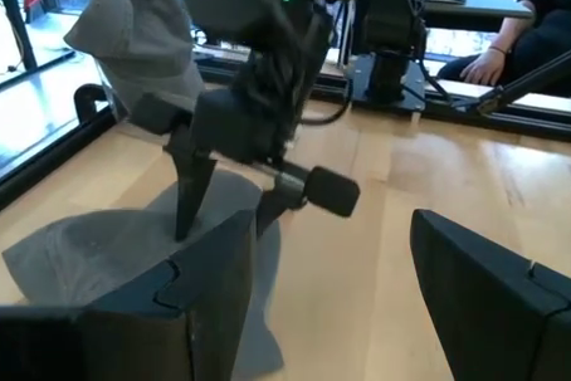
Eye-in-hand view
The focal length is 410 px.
approach-axis distance from the jaw tips to the grey hat at pixel [130, 29]:
15.7 in
the grey hat at pixel [130, 29] above/below tool axis (wrist cam):
1.4 in up
the grey hat at pixel [130, 29] L-R distance from jaws:
7.6 in to the left
